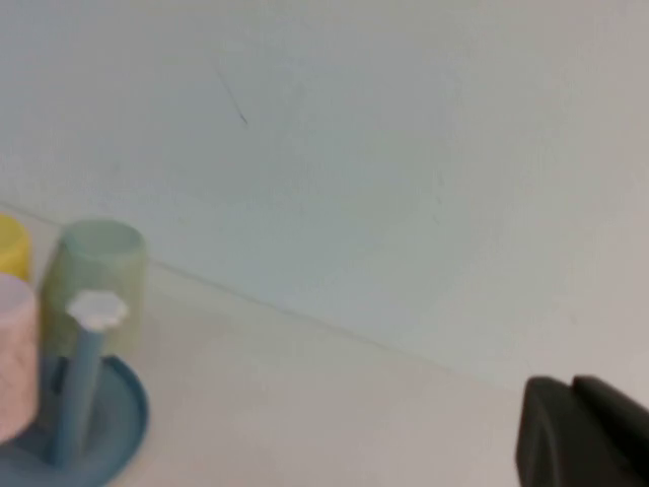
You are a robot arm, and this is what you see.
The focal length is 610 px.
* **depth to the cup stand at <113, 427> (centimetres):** 46.3
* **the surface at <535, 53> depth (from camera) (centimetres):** 47.3
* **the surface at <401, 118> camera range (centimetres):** 52.3
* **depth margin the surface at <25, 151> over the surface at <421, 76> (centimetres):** 15.2
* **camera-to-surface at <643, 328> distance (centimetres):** 56.8
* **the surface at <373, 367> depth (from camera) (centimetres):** 61.3
